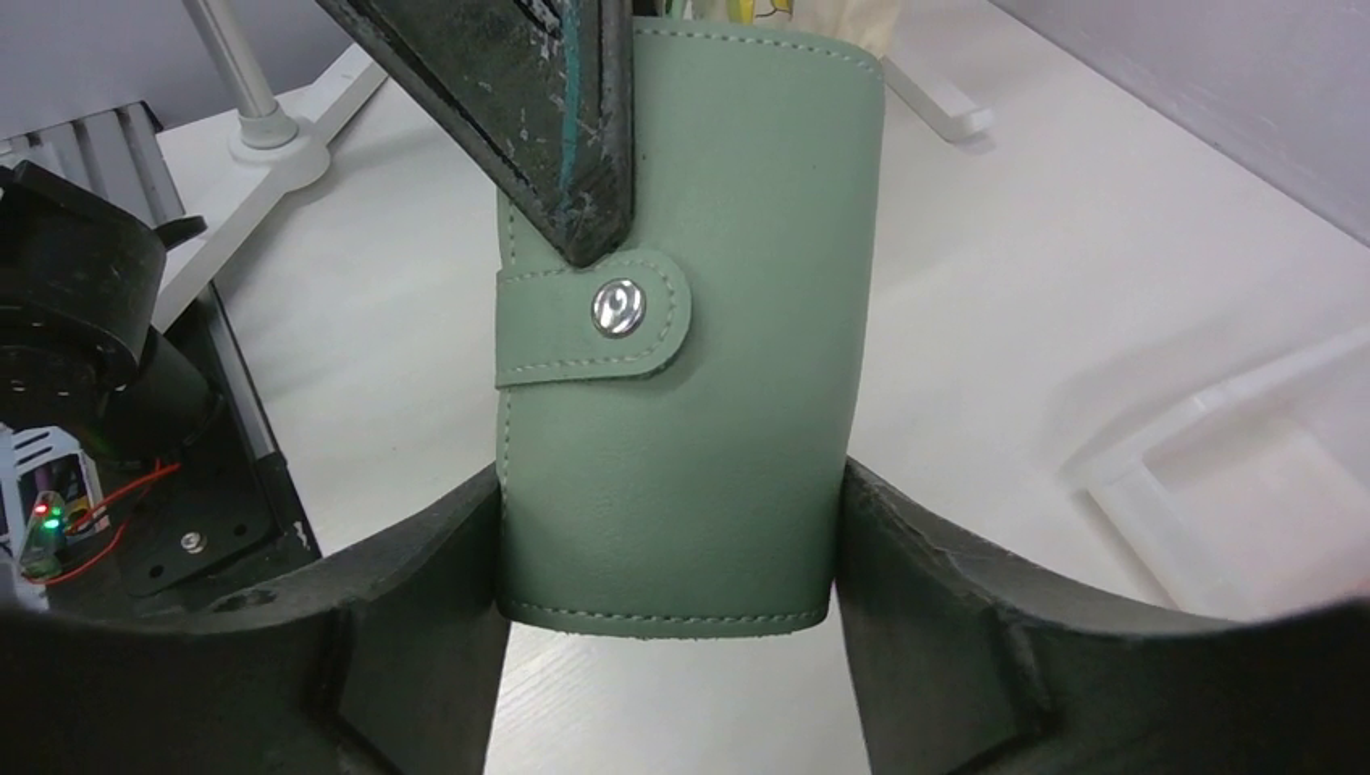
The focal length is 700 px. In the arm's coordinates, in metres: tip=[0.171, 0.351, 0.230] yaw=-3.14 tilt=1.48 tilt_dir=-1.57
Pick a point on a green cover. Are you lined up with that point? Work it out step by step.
Green cover: at (677, 423)
Going straight down, the gripper lands at: (673, 468)
Gap right in the image: about 0.000 m
Gap up in the image: about -0.010 m, ignoring height (the point only appears above the landing spot because of the viewpoint)
Image right, in the arm's axes = (cos(yaw), sin(yaw)) = (cos(-3.14), sin(-3.14)) = (-1.000, -0.002)
Image up, in the arm's axes = (-sin(yaw), cos(yaw)) = (0.002, -1.000)
Move = gap right * image right + gap up * image up = 0.000 * (-1.000, -0.002) + (-0.010) * (0.002, -1.000) = (0.000, 0.010) m
Target = tip + move = (0.171, 0.351) + (0.000, 0.010) = (0.171, 0.361) m
Distance to move = sqrt(0.000^2 + 0.010^2) = 0.010 m
Lined up (within 0.02 m)? 0.010 < 0.02, so yes
